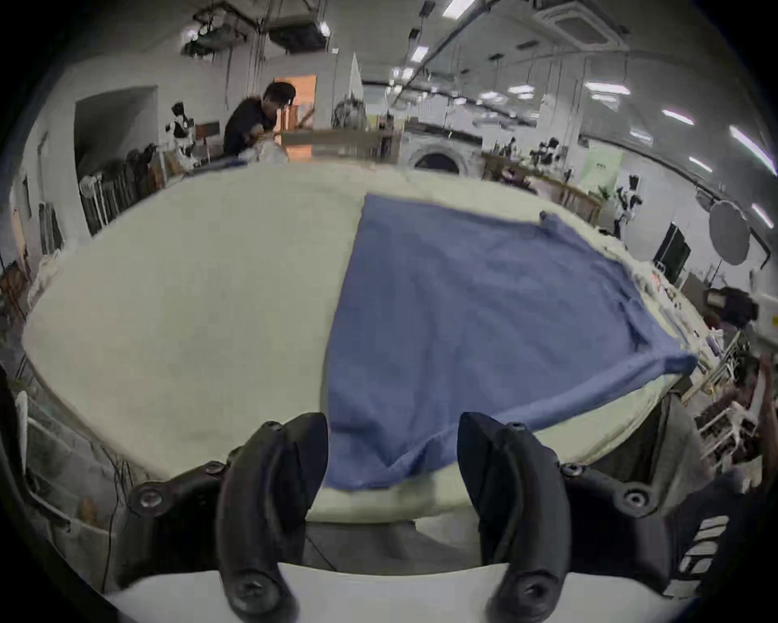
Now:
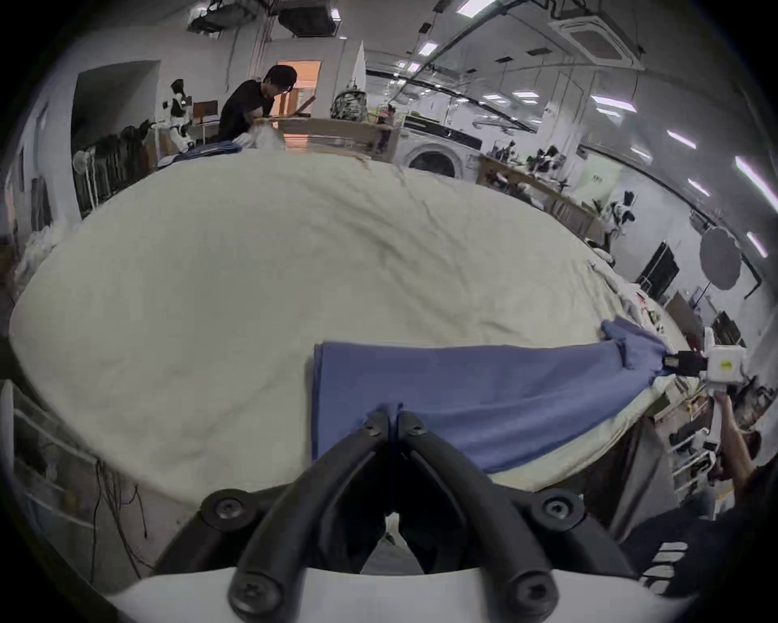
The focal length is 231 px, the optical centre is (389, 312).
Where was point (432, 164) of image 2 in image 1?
[436, 166]
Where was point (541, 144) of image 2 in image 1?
[541, 137]
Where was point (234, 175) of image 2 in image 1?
[240, 187]
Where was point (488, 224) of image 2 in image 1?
[495, 217]
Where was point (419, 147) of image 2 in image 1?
[421, 150]
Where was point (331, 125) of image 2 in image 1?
[333, 135]
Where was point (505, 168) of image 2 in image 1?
[509, 163]
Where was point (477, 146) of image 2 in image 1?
[478, 144]
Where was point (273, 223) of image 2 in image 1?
[281, 228]
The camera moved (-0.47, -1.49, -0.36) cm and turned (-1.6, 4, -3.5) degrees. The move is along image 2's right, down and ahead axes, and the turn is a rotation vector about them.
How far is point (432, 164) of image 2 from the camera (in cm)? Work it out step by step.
In image 1: (436, 166)
Lens distortion: too large to triangulate
Estimated depth ≈ 140.7 cm
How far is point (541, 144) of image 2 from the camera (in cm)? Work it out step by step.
In image 1: (541, 137)
Lens distortion: too large to triangulate
Estimated depth ≈ 434.8 cm
